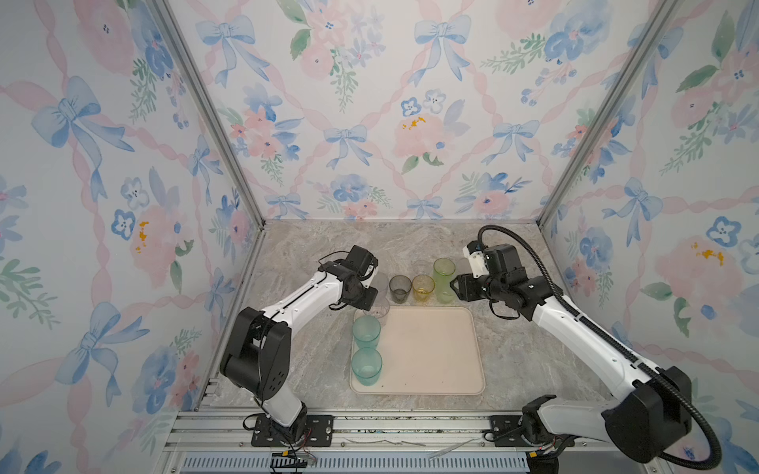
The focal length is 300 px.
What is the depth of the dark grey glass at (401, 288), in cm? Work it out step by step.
Real size ≈ 9.7 cm
Opposite edges: (401, 274), (401, 303)
Apparent size = 303 - 274 = 29 px
Depth = focal length × real size / apparent size = 300 × 9.7 / 29 = 100.3 cm
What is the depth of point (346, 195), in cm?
119.2
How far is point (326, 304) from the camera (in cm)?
60.2
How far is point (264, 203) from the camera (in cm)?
121.1
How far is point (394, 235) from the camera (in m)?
1.205
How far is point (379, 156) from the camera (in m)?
1.058
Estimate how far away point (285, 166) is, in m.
1.083
